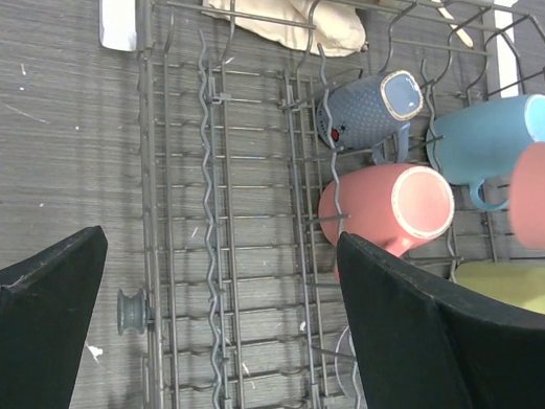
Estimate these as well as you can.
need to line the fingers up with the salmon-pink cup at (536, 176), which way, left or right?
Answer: Compared with the jaws, the salmon-pink cup at (536, 176) is off to the right.
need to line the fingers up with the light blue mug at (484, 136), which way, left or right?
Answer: Compared with the jaws, the light blue mug at (484, 136) is off to the right.
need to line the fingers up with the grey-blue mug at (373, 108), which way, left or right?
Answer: Compared with the jaws, the grey-blue mug at (373, 108) is off to the right.
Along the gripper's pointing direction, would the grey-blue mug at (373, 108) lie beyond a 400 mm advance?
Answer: no
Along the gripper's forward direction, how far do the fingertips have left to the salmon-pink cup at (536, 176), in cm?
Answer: For the fingertips to be even with the salmon-pink cup at (536, 176), the arm must advance 12 cm.
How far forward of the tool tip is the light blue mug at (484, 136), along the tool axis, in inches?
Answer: The along-axis distance from the fingertips to the light blue mug at (484, 136) works out to 9 in.
